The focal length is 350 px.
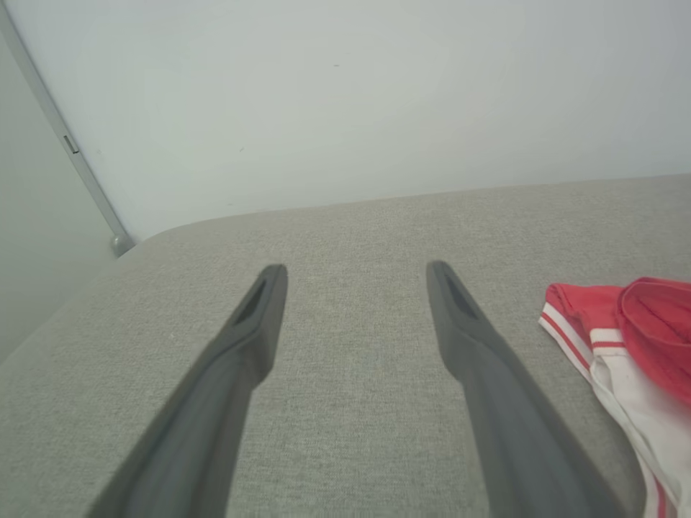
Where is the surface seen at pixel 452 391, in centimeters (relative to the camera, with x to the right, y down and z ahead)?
(6.6, 8.1, 21.3)

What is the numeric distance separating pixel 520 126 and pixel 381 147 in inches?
9.65

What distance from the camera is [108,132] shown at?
0.713 m

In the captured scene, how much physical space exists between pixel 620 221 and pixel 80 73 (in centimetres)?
87.8

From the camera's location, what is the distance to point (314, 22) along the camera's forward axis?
1.781 ft

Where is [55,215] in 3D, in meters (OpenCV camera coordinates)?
(-0.552, -0.084, 0.696)

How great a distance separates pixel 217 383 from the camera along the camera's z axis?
0.074 m

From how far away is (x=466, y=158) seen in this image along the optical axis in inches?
24.56

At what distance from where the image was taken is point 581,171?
0.601 m

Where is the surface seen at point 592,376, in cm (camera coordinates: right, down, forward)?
(13.7, 6.6, 18.4)

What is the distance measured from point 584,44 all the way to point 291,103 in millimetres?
485

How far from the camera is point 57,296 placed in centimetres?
69.5

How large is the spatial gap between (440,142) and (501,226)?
32.0cm

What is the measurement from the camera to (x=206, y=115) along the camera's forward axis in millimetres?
661

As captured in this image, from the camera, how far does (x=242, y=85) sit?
618 millimetres

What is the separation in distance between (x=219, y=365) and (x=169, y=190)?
0.794m

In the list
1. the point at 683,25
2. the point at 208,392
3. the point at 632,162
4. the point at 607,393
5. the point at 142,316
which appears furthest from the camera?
the point at 632,162

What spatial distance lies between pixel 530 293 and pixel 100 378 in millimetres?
340

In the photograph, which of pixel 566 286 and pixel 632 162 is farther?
pixel 632 162

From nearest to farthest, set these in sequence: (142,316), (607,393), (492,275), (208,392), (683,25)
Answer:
(208,392)
(607,393)
(492,275)
(142,316)
(683,25)

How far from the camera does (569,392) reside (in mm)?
197

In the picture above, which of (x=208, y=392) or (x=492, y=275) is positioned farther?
(x=492, y=275)

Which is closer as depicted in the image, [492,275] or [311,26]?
[492,275]
